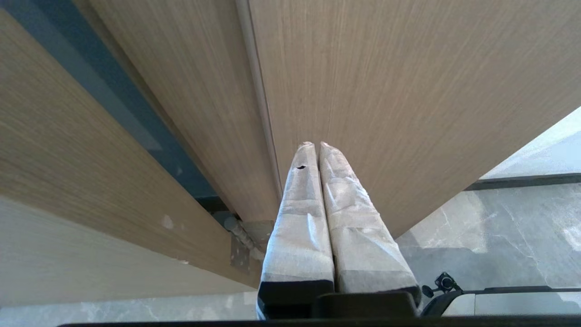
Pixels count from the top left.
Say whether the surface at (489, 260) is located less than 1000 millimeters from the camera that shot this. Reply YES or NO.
YES
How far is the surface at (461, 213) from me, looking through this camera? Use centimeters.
73.0 centimeters
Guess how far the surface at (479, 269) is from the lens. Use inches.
26.5 inches
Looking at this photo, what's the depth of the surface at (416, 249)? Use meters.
0.696 meters
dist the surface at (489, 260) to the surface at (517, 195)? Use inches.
7.6 inches
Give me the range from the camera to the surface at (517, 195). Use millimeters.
744 millimeters
